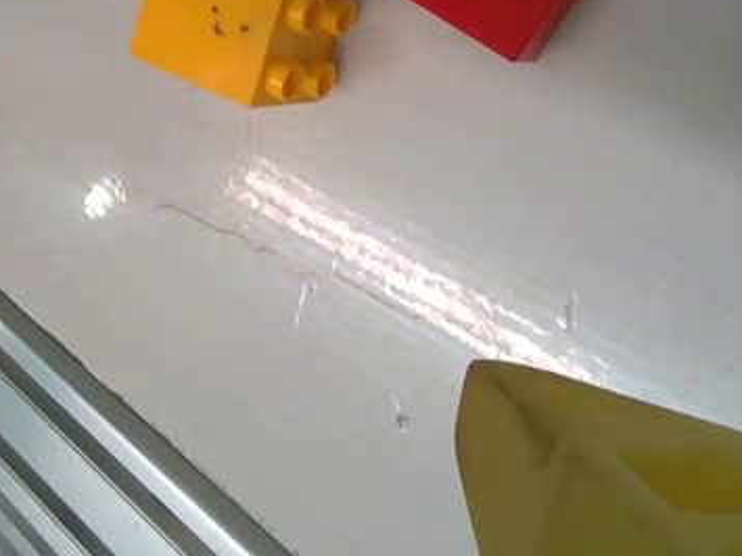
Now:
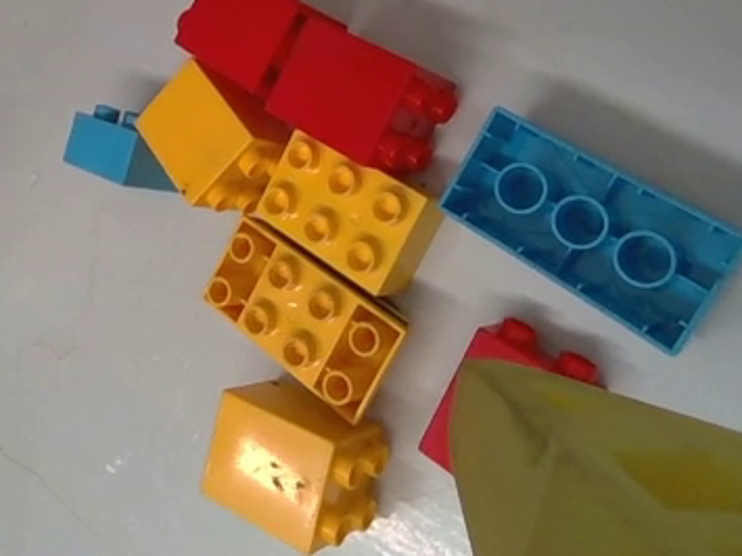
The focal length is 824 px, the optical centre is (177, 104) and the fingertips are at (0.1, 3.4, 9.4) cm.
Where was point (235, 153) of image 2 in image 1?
out of view
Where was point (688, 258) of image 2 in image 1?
out of view
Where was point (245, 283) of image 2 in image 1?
out of view
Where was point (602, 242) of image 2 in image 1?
out of view
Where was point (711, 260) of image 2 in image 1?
out of view
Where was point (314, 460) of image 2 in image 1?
[263, 1]
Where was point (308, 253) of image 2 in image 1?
out of view
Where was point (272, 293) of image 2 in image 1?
out of view
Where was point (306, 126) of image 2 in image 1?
out of view
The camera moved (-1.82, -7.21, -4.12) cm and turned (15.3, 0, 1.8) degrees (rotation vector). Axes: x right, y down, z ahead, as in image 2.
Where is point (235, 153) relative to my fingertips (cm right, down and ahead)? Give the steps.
Match in image 1: out of view, so can't triangulate
Depth ≈ 25.3 cm
Right of the camera = (x − centre x) × depth ÷ focal length = (235 − 177) × 25.3 ÷ 824 = 1.8 cm
Down from the camera = (y − centre y) × depth ÷ focal length = (153 − 104) × 25.3 ÷ 824 = 1.5 cm
Offset = (right, down, depth) − fingertips = (1.8, 1.5, 25.3) − (0.1, 3.4, 9.4) = (1.7, -1.9, 15.9) cm
Between the fingers? no
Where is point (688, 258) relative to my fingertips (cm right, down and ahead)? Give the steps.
Match in image 1: out of view, so can't triangulate
Depth ≈ 18.7 cm
Right of the camera = (x − centre x) × depth ÷ focal length = (688 − 177) × 18.7 ÷ 824 = 11.6 cm
Down from the camera = (y − centre y) × depth ÷ focal length = (258 − 104) × 18.7 ÷ 824 = 3.5 cm
Offset = (right, down, depth) − fingertips = (11.6, 3.5, 18.7) − (0.1, 3.4, 9.4) = (11.5, 0.1, 9.3) cm
Between the fingers? no
